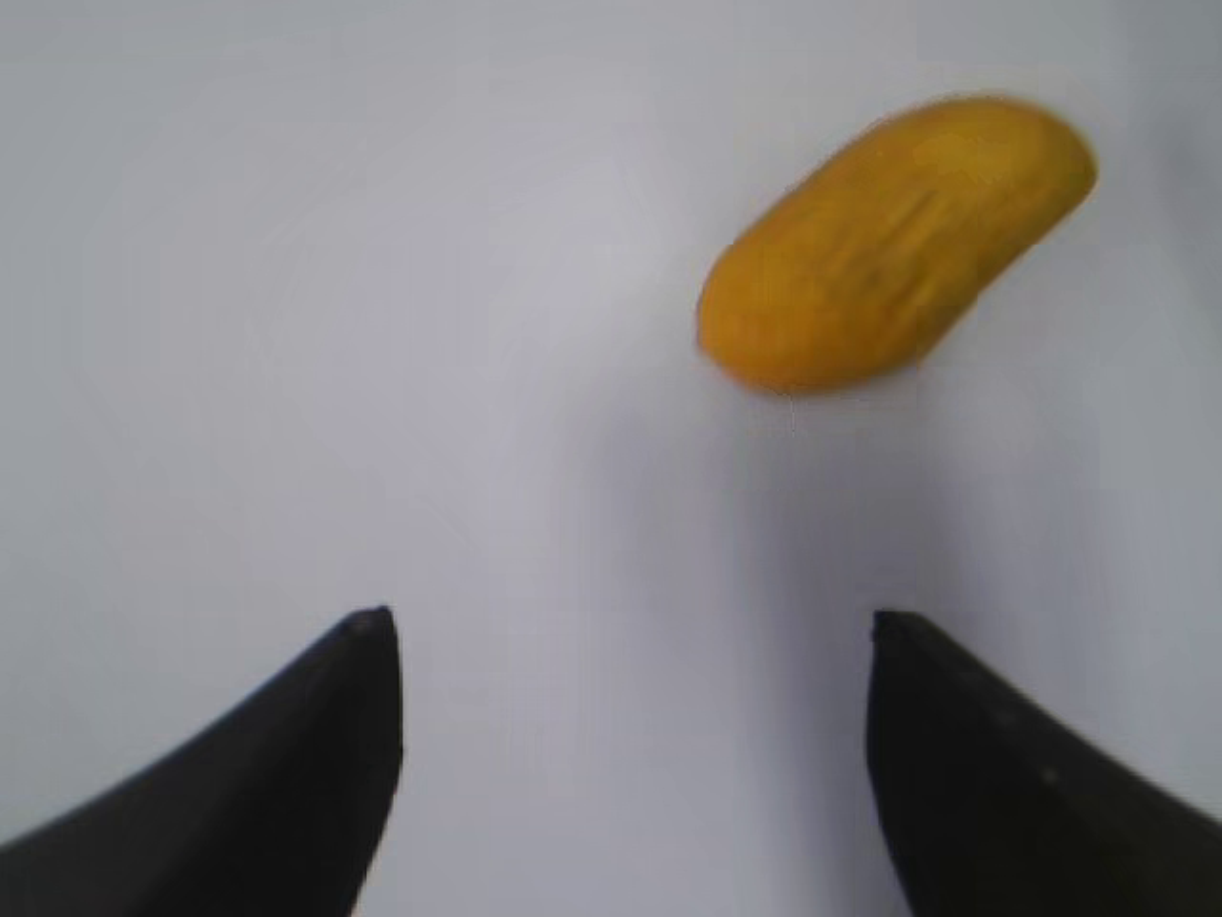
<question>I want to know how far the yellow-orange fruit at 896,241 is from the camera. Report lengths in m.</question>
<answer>0.23 m</answer>
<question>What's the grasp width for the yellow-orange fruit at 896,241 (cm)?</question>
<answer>5 cm</answer>
